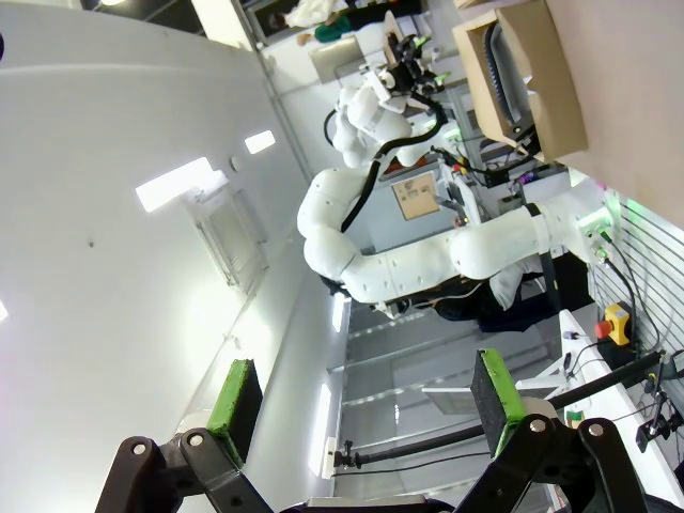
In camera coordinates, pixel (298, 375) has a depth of 3529 mm.
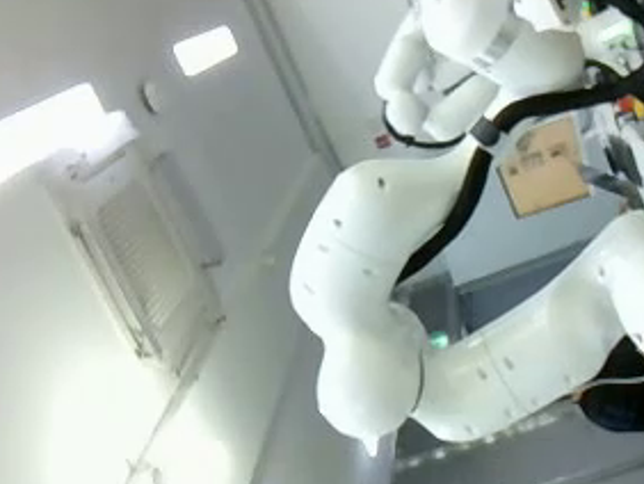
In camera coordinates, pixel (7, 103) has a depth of 2743 mm.
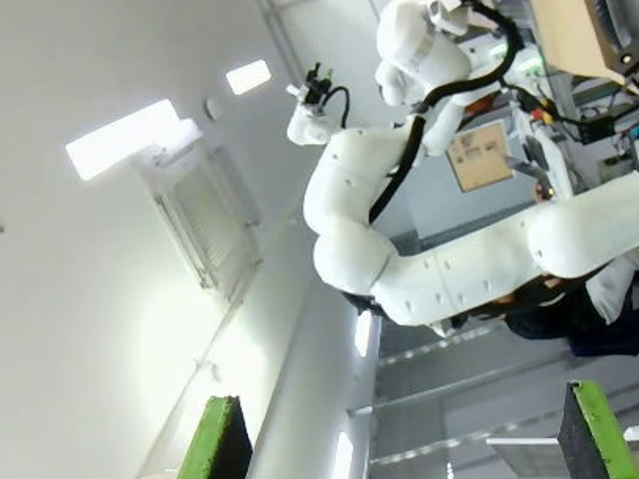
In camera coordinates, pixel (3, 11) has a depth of 2135 mm.
